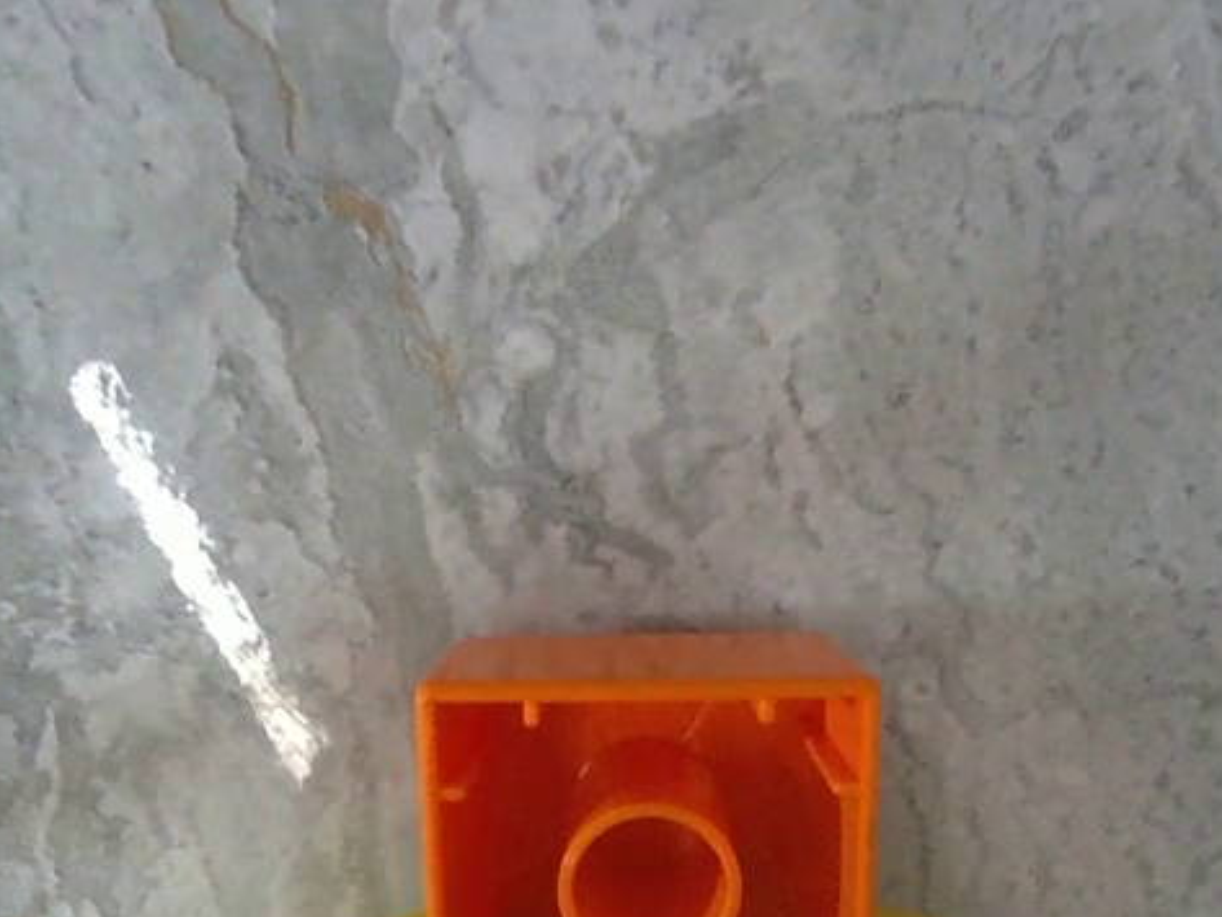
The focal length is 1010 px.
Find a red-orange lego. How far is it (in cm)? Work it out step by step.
Position in the image: (647, 807)
Edge pixels: (430, 914), (871, 914)
Size in pixels = 871 - 430 = 441 px
True size ~ 3.2 cm
Distance from the camera = focal length * true size / size in pixels = 1010 * 3.2 / 441 = 7.3 cm
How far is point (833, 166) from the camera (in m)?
0.088
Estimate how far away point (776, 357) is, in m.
0.089
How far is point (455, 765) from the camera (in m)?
0.074
